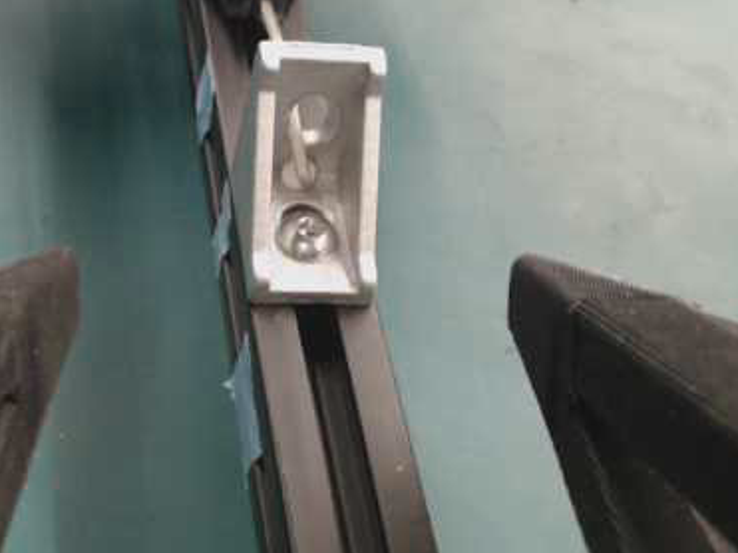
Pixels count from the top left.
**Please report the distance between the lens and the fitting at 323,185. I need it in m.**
About 0.195 m.

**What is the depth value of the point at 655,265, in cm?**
Close to 25.8 cm.

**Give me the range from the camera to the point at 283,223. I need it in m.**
Close to 0.191 m.

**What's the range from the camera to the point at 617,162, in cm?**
Looks like 27.5 cm.

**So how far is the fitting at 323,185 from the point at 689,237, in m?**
About 0.101 m, straight-line.

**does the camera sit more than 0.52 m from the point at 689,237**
No.

